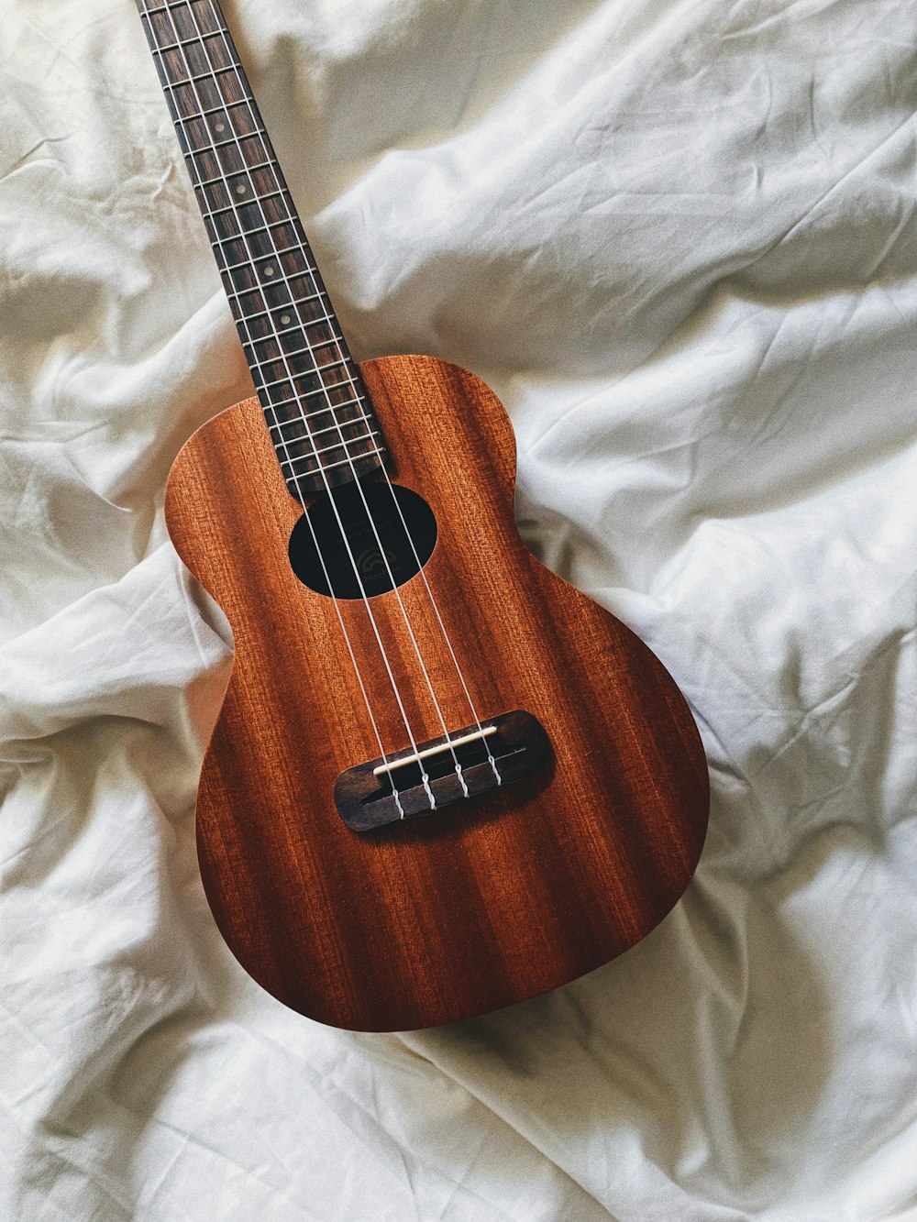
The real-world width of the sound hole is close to 2.4 inches.
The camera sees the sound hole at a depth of 21.6 inches.
